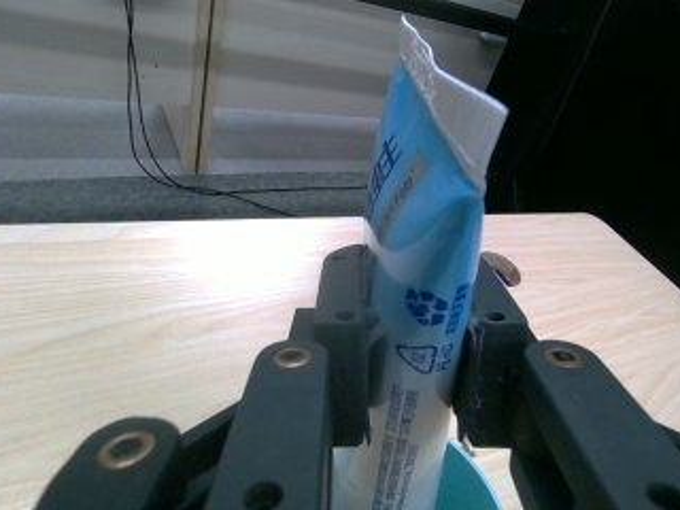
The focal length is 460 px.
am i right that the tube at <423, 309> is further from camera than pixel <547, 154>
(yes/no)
no
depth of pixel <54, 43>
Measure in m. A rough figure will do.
approx. 1.15 m
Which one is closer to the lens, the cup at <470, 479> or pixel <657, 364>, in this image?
the cup at <470, 479>
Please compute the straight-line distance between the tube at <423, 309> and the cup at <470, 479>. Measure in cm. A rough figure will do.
approx. 13 cm
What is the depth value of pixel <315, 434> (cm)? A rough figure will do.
approx. 6 cm
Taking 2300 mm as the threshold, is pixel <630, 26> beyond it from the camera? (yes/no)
no
